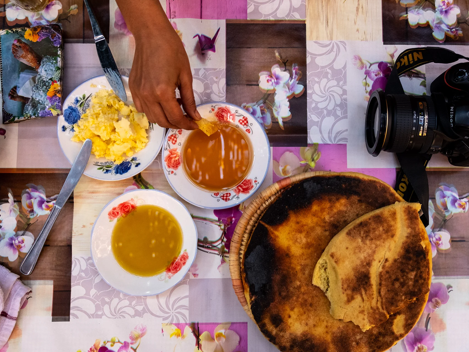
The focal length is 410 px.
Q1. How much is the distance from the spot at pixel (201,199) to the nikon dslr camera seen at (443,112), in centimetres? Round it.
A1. approx 34 centimetres

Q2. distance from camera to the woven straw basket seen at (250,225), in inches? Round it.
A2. Roughly 22 inches.

